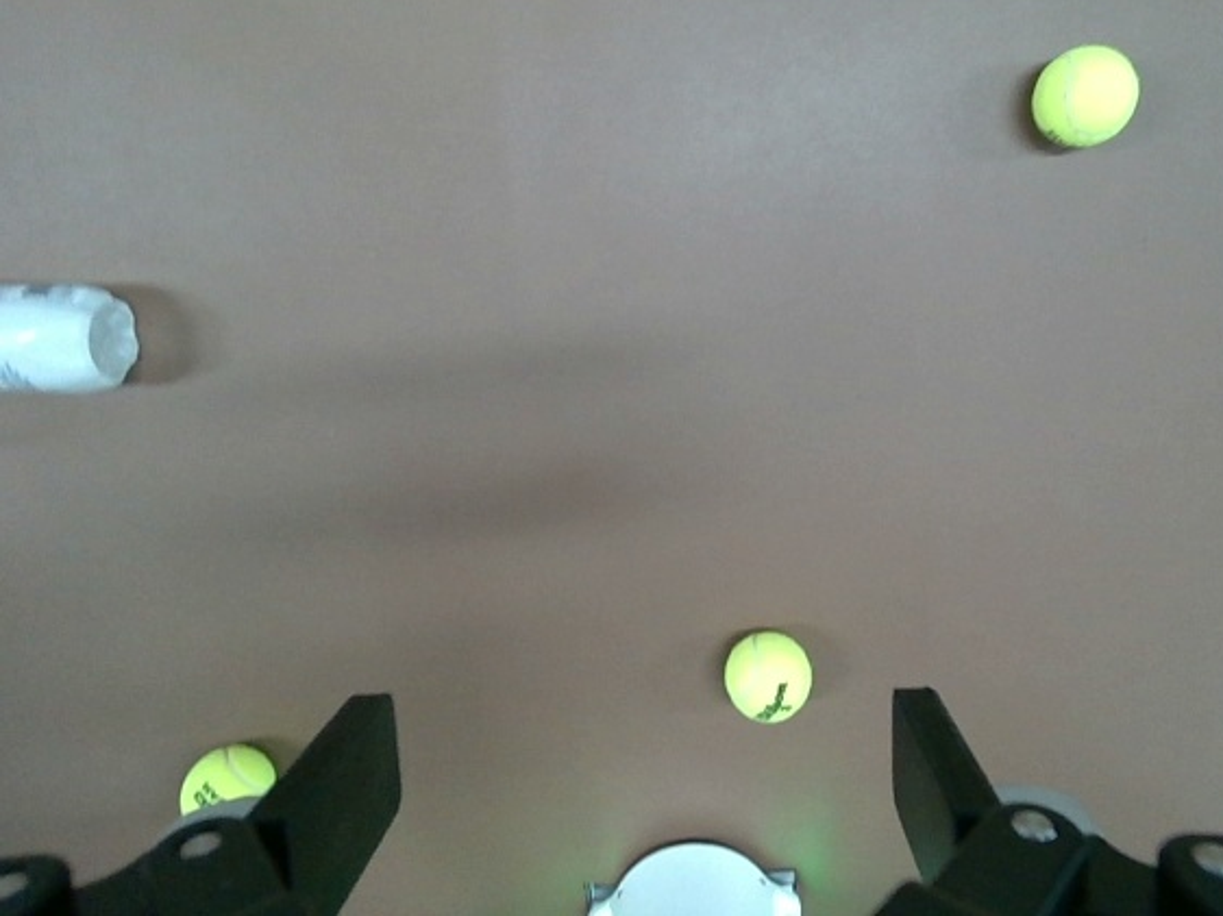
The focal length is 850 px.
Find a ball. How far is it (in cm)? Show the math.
Position in the image: (767, 666)
Endpoints: (768, 632), (768, 723)
Apparent size = 723 - 632 = 91 px
Real size ≈ 6.8 cm
Distance from the camera = focal length × real size / apparent size = 850 × 6.8 / 91 = 63.5 cm
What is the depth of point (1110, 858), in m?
0.105
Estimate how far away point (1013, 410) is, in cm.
65.5
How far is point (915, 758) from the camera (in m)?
0.134
